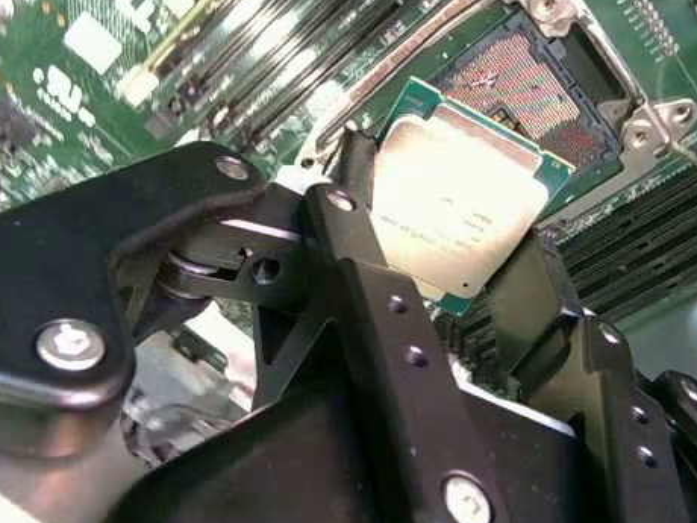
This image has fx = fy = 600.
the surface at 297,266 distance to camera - 10.7 cm
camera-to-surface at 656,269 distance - 18.8 cm
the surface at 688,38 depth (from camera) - 14.9 cm
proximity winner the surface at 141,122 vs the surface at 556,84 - the surface at 556,84
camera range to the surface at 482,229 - 14.6 cm
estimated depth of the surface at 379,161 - 13.8 cm
